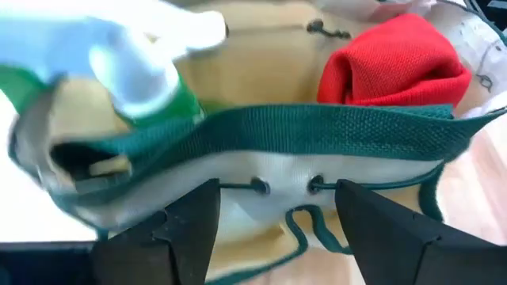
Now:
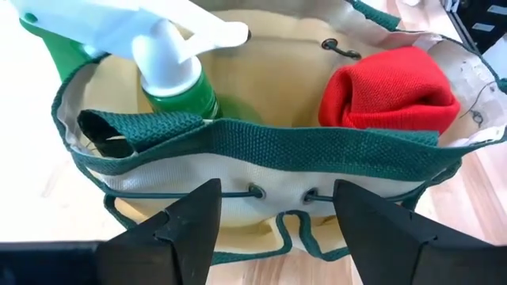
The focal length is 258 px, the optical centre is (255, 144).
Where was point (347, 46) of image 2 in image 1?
[334, 25]
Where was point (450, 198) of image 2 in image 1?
[461, 187]
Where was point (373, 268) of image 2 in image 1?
on the gripper
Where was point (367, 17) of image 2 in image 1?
out of view
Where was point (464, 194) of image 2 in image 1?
[477, 182]
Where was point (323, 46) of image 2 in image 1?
[308, 29]
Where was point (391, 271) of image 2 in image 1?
on the gripper
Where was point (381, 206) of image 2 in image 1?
on the gripper
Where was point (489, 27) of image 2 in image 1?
out of view
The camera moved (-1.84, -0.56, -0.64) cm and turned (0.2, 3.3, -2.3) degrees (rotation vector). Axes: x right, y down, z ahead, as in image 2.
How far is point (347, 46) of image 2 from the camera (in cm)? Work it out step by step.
Match in image 1: (334, 25)
Lens distortion: small
Without the rotation = (334, 25) rotated by (-0.2, -3.3, 2.3) degrees = (322, 31)
Shift in x = 322 - 347 = -25 px
Pixels from centre = 322 - 255 = 67 px
Depth = (focal length * move right - pixels from centre * move ahead) / shift = (258 * (-1.84) - 67 * (-0.64)) / (-25) = (-474.72 - (-42.88)) / (-25) = -431.84 / (-25) = 17.3 cm
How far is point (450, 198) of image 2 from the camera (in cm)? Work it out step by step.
Match in image 1: (461, 187)
Lens distortion: small
Without the rotation = (461, 187) rotated by (-0.2, -3.3, 2.3) degrees = (436, 194)
Shift in x = 436 - 450 = -14 px
Pixels from centre = 436 - 255 = 181 px
Depth = (focal length * move right - pixels from centre * move ahead) / shift = (258 * (-1.84) - 181 * (-0.64)) / (-14) = (-474.72 - (-115.84)) / (-14) = -358.88 / (-14) = 25.6 cm
